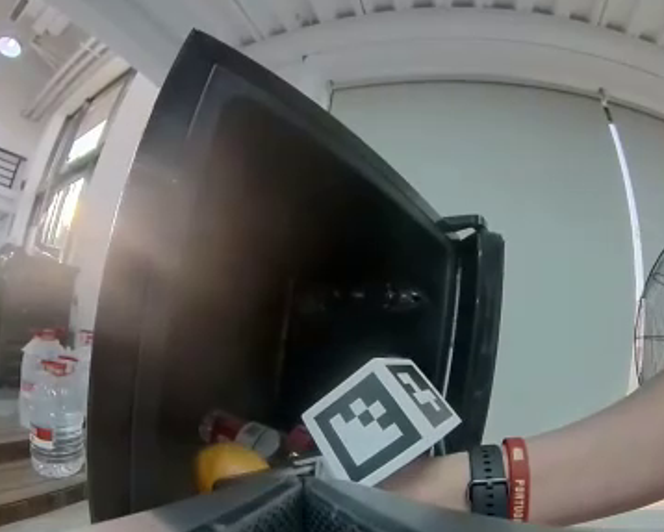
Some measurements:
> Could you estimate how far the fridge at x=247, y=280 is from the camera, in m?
0.497 m or so.
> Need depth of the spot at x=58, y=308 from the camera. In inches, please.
The camera is 59.8 in from the spot at x=58, y=308.
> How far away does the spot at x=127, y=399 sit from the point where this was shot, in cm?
10.2 cm from the camera.
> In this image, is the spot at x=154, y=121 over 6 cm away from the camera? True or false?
True
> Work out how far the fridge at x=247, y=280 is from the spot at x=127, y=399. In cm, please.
Close to 40.0 cm.
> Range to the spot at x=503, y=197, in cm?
I'd estimate 148.4 cm.
